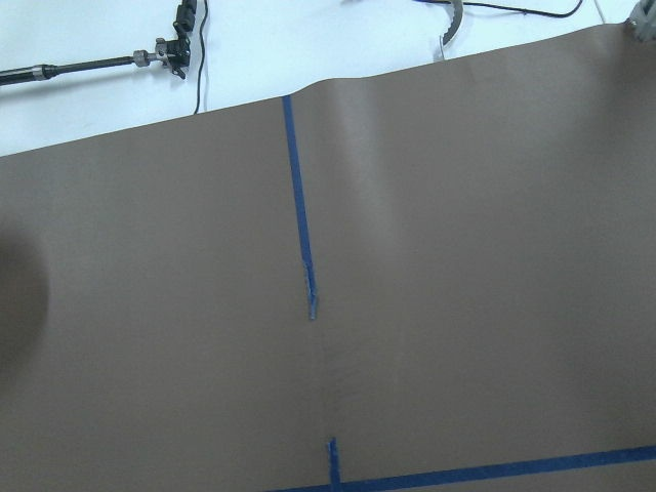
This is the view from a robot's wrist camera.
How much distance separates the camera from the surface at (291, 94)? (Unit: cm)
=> Roughly 54.4 centimeters
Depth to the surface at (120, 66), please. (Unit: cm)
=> Roughly 63.4 centimeters
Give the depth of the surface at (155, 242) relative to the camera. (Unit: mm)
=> Roughly 514 millimeters
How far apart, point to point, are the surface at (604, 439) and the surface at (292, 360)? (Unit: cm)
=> Roughly 27.0 centimeters
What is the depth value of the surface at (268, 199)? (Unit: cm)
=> Roughly 50.6 centimeters
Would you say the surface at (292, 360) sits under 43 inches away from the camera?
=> Yes
